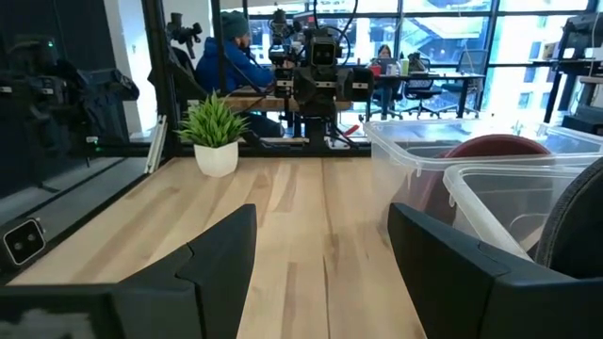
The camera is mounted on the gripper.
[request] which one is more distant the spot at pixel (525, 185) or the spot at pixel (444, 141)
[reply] The spot at pixel (444, 141)
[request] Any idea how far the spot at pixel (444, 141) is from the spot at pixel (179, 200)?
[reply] 17.3 in
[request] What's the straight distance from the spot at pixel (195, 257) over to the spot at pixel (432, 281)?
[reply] 2.4 in
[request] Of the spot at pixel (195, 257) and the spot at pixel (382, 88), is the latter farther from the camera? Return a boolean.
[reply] True
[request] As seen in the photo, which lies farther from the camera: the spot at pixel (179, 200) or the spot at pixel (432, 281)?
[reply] The spot at pixel (179, 200)
